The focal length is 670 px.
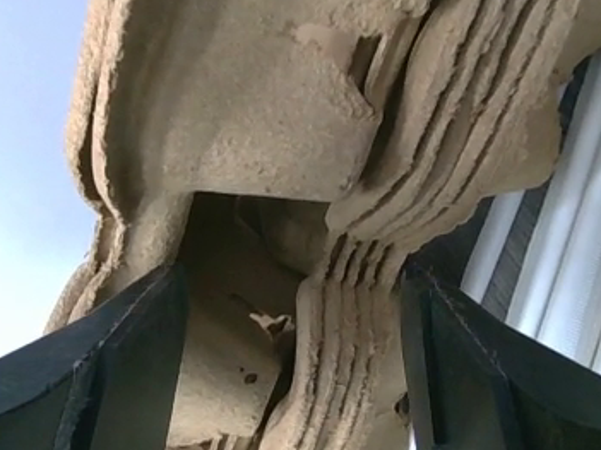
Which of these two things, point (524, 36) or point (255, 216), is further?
point (255, 216)

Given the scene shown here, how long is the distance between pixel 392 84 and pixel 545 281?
0.248 ft

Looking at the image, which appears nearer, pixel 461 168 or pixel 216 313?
pixel 461 168

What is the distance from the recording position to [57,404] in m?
0.08

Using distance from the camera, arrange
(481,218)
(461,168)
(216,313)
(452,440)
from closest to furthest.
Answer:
(452,440)
(461,168)
(216,313)
(481,218)

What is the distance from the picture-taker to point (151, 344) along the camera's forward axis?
0.12m

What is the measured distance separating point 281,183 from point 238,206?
1.75 inches

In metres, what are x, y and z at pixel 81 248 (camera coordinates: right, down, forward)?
(-0.158, 0.017, 0.484)

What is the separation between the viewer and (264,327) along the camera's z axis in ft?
0.55

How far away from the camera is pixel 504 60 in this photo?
0.436 ft

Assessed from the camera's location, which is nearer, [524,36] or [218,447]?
[524,36]

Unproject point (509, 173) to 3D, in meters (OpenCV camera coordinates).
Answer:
(0.050, -0.012, 0.159)

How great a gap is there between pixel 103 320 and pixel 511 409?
0.06 meters

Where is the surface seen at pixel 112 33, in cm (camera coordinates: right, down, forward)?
(-3.0, -3.0, 10.5)

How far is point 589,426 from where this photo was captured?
64 millimetres

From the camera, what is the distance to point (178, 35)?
113mm

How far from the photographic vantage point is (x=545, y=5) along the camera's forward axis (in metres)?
0.13

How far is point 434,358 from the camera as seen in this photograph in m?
0.13

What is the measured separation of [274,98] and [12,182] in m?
0.35

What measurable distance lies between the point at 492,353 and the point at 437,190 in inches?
2.21

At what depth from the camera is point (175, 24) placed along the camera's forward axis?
111 mm

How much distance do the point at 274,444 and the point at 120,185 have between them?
7.9 cm

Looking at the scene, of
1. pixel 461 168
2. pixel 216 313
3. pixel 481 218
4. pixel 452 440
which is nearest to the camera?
pixel 452 440
